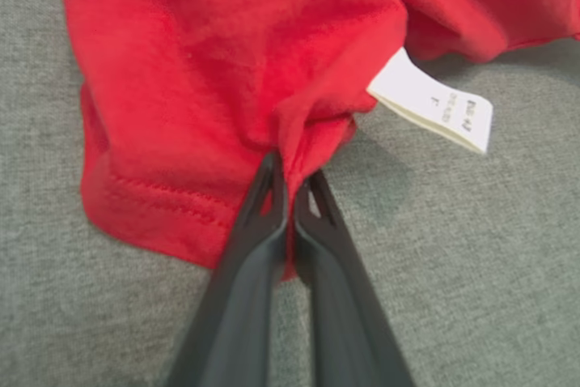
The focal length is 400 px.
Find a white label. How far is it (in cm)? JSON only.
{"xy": [448, 111], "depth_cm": 9.6}
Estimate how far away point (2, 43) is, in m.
0.107
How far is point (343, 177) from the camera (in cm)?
12.1
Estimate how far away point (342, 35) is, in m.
0.104
